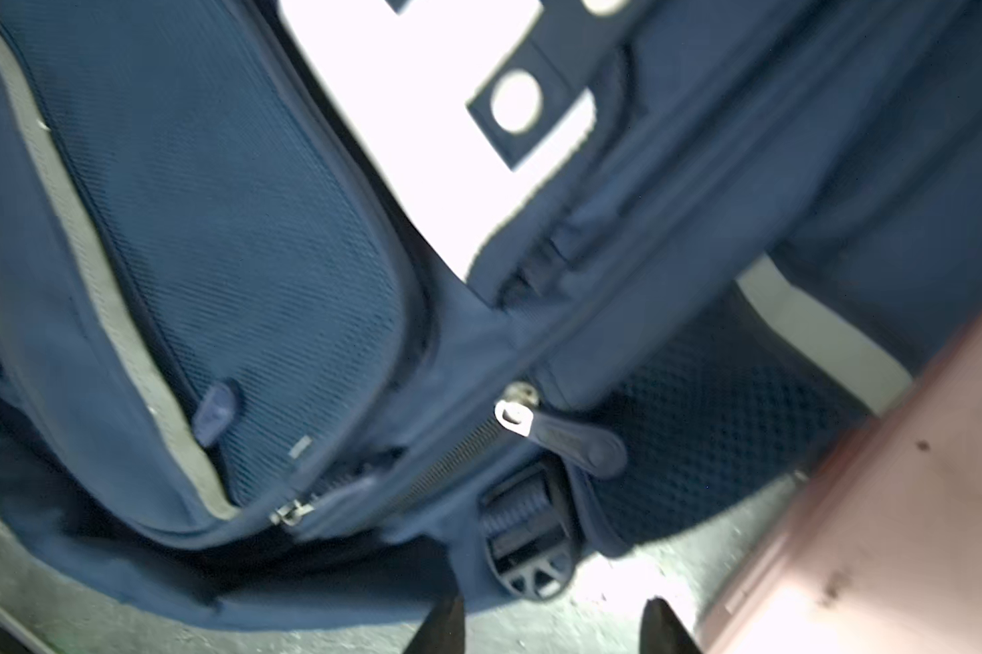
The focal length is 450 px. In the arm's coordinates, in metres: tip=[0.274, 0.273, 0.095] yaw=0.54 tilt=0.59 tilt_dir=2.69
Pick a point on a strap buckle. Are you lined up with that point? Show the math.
Strap buckle: pixel (530, 539)
Going straight down, the gripper lands at: (592, 552)
Error right in the picture ≈ -0.019 m
Error up in the picture ≈ 0.002 m
Picture right, in the arm's axes = (cos(yaw), sin(yaw)) = (cos(0.54), sin(0.54)) = (0.858, 0.514)
Picture up, in the arm's axes = (-sin(yaw), cos(yaw)) = (-0.514, 0.858)
Move = error right × picture right + error up × picture up = -0.019 × (0.858, 0.514) + 0.002 × (-0.514, 0.858) = (-0.017, -0.008) m
New position = tip + move = (0.274, 0.273) + (-0.017, -0.008) = (0.257, 0.265) m
Length of the move = √((-0.017)² + (-0.008)²) = 0.019 m
Lined up (within 0.02 m)? 0.019 < 0.02, so yes
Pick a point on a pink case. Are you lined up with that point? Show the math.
Pink case: pixel (981, 515)
Going straight down, the gripper lands at: (592, 552)
Error right in the picture ≈ 0.097 m
Error up in the picture ≈ 0.013 m
Picture right, in the arm's axes = (cos(yaw), sin(yaw)) = (cos(0.54), sin(0.54)) = (0.858, 0.514)
Picture up, in the arm's axes = (-sin(yaw), cos(yaw)) = (-0.514, 0.858)
Move = error right × picture right + error up × picture up = 0.097 × (0.858, 0.514) + 0.013 × (-0.514, 0.858) = (0.077, 0.061) m
New position = tip + move = (0.274, 0.273) + (0.077, 0.061) = (0.351, 0.334) m
Length of the move = √(0.077² + 0.061²) = 0.098 m
Lined up (within 0.02 m)? 0.098 ≥ 0.02, so no
